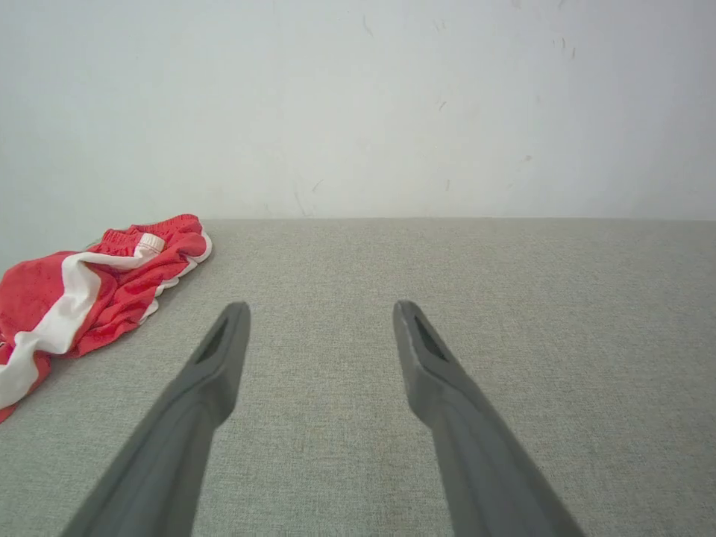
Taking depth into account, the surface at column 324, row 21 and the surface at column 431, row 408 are 0.58m apart.
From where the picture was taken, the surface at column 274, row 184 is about 0.65m away.
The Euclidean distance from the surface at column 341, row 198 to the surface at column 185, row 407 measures 0.61m.
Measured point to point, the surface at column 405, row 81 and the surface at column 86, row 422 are 0.57m apart.
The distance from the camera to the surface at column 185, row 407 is 0.07m.
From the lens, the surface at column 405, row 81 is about 0.56m away.
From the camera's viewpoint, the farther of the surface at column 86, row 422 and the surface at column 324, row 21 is the surface at column 324, row 21.
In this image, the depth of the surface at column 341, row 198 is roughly 0.66m.
